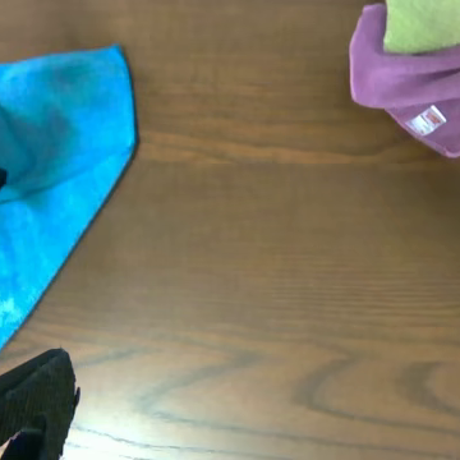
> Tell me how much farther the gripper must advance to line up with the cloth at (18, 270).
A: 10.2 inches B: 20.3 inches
A: 10.2 inches
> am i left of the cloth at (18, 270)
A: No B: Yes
A: No
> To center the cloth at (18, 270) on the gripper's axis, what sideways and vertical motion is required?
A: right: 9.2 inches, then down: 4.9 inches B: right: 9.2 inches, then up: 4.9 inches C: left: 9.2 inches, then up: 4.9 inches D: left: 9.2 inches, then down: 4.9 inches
D: left: 9.2 inches, then down: 4.9 inches
